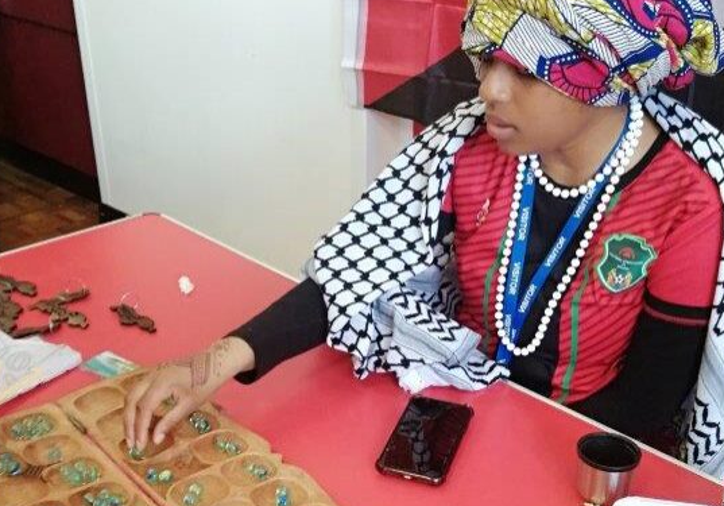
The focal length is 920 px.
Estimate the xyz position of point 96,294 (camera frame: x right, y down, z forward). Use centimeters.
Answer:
(-40, 6, 136)

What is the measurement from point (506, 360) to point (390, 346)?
0.17m

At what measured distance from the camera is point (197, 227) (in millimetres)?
2961

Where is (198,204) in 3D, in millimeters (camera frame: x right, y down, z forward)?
(-521, -155, 2907)

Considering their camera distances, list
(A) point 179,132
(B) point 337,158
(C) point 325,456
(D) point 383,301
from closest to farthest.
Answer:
(C) point 325,456
(D) point 383,301
(B) point 337,158
(A) point 179,132

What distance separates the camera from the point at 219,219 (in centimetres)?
287

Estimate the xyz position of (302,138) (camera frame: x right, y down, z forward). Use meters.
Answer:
(-0.16, -0.31, 2.44)

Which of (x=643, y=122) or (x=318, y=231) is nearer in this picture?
(x=643, y=122)

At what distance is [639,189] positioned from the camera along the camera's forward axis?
3.82ft

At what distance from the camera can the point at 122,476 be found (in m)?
0.98

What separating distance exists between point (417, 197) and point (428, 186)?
3cm

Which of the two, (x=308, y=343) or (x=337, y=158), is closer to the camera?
(x=308, y=343)

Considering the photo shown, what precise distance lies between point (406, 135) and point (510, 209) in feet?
3.43

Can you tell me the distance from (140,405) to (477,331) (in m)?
0.50

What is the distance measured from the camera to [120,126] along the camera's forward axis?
10.0ft

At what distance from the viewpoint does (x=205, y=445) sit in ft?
3.38

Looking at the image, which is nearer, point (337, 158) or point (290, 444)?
point (290, 444)

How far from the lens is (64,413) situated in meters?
1.07

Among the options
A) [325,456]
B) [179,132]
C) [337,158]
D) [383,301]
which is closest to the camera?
[325,456]

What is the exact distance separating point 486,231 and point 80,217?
257 cm

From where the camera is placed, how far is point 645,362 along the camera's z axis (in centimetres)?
118

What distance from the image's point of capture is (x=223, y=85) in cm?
261

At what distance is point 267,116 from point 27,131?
1.70 meters
